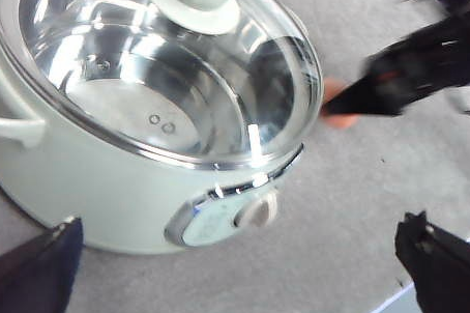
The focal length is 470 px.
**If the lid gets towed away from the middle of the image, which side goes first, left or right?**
left

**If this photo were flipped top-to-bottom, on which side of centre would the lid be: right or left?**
left

